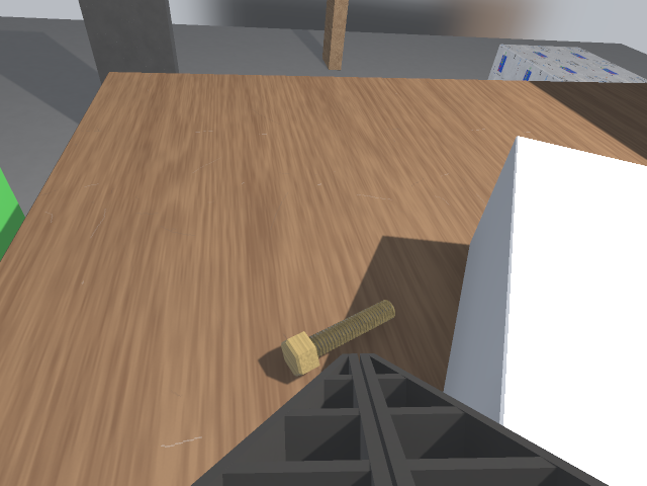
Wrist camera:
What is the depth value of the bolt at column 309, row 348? That's 199 mm.
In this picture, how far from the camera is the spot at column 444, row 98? Around 518 mm.
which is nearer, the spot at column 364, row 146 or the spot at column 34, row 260 It looks like the spot at column 34, row 260 is nearer.
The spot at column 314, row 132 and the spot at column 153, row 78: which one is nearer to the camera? The spot at column 314, row 132, it seems.
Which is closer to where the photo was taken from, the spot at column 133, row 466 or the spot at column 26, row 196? Should be the spot at column 133, row 466.
